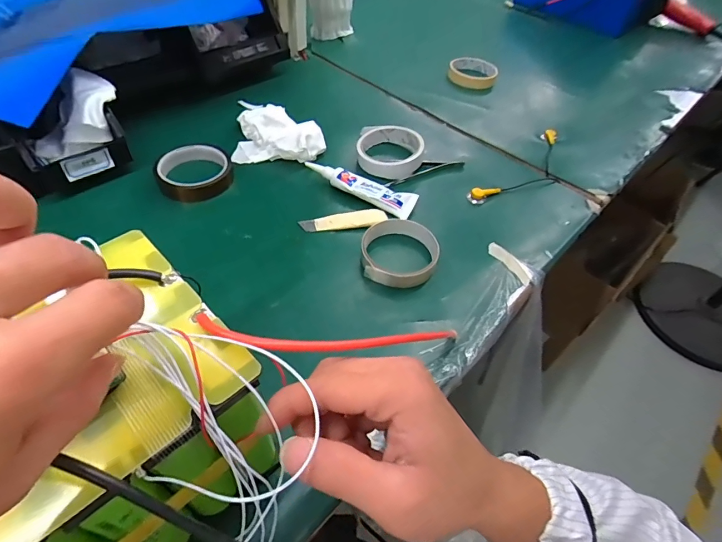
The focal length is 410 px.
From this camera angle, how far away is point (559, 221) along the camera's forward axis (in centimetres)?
49.9

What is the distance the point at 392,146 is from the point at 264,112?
0.182 metres

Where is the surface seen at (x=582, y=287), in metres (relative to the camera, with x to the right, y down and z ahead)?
(0.508, 0.039, 0.953)

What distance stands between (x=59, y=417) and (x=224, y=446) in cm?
7.5

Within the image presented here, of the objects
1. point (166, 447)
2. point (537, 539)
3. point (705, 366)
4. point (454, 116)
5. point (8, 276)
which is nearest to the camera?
point (8, 276)

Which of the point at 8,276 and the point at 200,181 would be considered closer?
the point at 8,276

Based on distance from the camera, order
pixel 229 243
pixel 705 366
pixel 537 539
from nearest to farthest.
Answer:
pixel 537 539 → pixel 229 243 → pixel 705 366

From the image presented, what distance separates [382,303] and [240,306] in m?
0.142

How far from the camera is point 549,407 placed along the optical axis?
170.8 cm

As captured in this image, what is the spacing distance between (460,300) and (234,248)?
0.248 metres

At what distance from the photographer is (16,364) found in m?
0.101

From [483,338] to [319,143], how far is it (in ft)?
1.081

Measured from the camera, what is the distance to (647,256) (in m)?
1.148

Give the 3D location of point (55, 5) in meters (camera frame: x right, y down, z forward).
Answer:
(-0.414, -0.359, 0.561)

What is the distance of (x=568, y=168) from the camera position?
0.622 metres

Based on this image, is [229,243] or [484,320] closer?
[484,320]

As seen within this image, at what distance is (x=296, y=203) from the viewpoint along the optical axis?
523 millimetres

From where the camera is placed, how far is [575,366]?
1.548m

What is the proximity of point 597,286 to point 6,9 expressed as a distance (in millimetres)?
1131

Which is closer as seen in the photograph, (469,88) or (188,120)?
(188,120)

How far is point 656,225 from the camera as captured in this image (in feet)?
3.509

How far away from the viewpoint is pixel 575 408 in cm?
166.6

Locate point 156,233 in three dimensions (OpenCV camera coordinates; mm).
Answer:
(-224, -41, 454)
